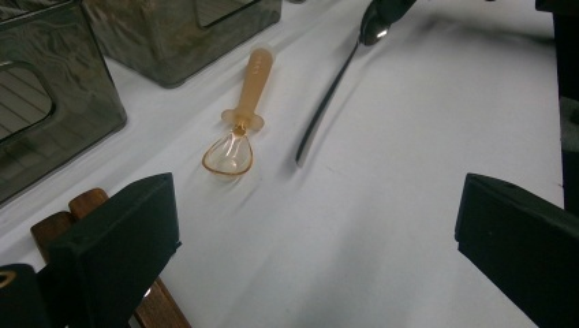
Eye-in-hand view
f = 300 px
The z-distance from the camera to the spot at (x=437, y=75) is 26.3 cm.
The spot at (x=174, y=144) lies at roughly 18.4 cm from the camera.
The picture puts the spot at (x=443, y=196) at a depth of 17.8 cm.
